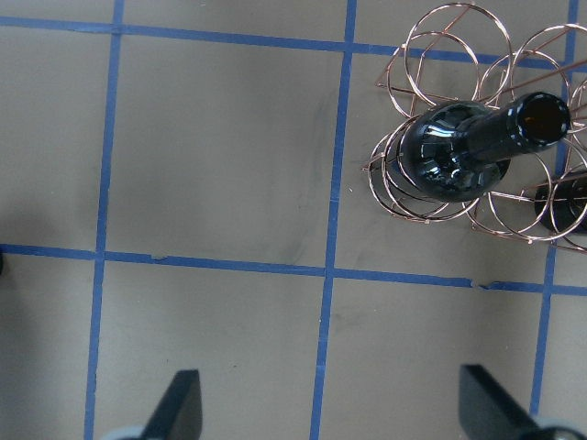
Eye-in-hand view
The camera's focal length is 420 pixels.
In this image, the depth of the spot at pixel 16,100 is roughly 44.4 cm.
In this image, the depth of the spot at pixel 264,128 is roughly 44.9 cm.
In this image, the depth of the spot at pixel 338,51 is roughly 44.7 cm.
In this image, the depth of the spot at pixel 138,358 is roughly 45.8 cm.
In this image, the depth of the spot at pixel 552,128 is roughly 19.8 cm.
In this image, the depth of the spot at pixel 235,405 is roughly 46.1 cm.
